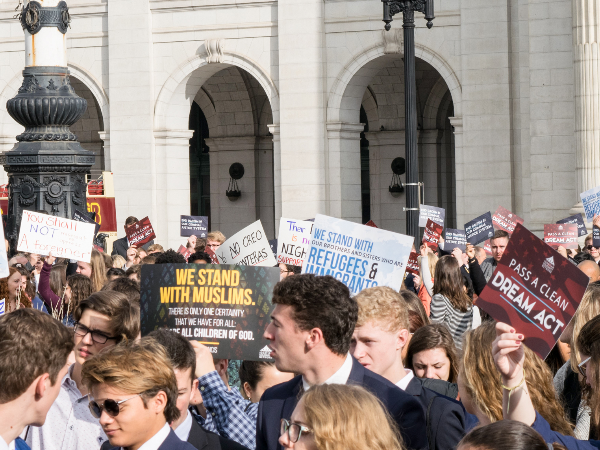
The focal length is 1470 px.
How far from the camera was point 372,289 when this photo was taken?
6.83 m

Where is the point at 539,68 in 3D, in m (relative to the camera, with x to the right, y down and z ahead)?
(5.01, -3.28, 30.98)

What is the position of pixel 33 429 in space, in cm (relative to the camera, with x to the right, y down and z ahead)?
(-120, 92, 659)

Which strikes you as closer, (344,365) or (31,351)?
(31,351)

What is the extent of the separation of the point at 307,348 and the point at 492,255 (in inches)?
534

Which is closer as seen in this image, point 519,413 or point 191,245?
point 519,413

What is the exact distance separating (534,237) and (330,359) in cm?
103

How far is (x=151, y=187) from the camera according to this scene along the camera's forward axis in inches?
1362

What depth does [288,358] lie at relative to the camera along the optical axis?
19.2 ft

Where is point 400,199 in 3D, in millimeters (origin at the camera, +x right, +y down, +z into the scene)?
(2623, -662, 38637)

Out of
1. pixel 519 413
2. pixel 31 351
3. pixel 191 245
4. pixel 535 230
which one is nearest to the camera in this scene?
pixel 31 351

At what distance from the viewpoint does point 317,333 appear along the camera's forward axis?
19.2 feet

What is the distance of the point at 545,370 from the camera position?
5996 millimetres

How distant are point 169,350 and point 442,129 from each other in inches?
1375

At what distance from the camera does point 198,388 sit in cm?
682

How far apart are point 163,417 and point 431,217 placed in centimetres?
1498

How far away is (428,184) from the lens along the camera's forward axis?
1542 inches

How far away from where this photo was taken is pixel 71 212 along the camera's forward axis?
57.2ft

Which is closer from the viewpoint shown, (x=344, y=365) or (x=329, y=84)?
(x=344, y=365)

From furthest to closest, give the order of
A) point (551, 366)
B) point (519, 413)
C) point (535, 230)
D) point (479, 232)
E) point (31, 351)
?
1. point (535, 230)
2. point (479, 232)
3. point (551, 366)
4. point (519, 413)
5. point (31, 351)

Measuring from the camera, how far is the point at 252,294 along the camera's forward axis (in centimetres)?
775

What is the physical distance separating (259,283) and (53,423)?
1.63 metres

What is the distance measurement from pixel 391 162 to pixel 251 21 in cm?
680
